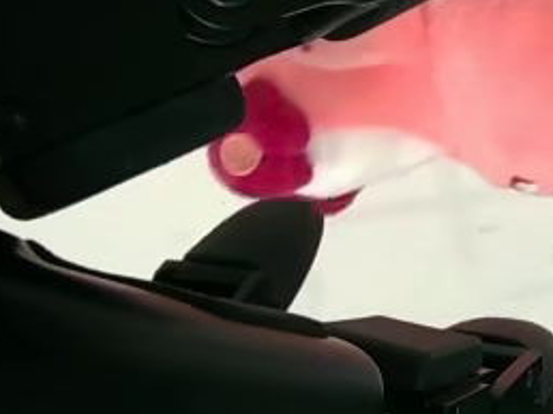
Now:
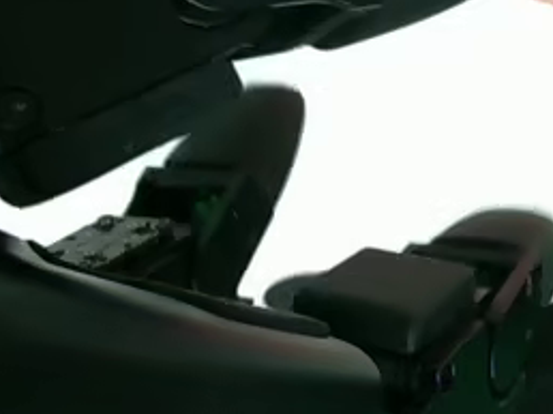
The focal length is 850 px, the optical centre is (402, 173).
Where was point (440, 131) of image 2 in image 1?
[417, 244]
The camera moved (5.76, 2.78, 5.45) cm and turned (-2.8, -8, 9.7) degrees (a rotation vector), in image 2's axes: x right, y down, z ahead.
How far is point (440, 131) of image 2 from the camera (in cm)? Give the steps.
In image 1: (417, 244)
Lens distortion: small
Without the rotation = (417, 244) rotated by (2.8, 8, -9.7) degrees = (544, 189)
Shift in x = 544 − 440 = 104 px
Pixels from centre = 544 − 402 = 142 px
Depth = (focal length × move right − pixels from centre × move ahead) / shift = (850 × 5.76 − 142 × 5.45) / 104 = (4896 − 773.9) / 104 = 4122.1 / 104 = 39.6 cm
